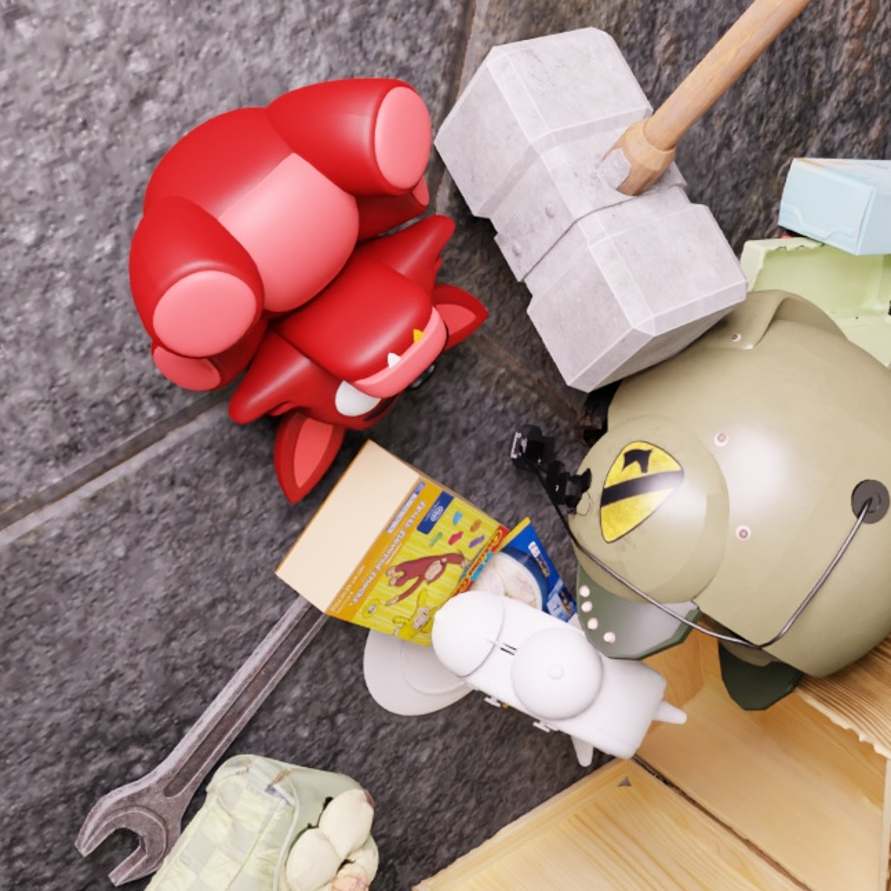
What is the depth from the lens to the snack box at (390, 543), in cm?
73.4
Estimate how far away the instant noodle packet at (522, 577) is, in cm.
85.8
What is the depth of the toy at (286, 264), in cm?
60.8
